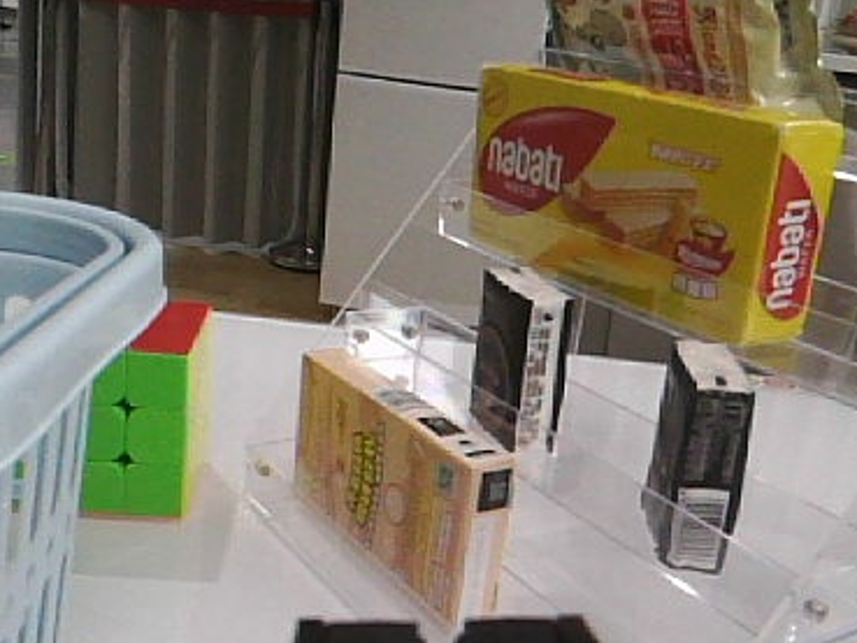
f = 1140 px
nearer the camera, the colour cube or the yellow box at pixel (677, 203) - the yellow box
width of the yellow box at pixel (677, 203) - 9.2 centimetres
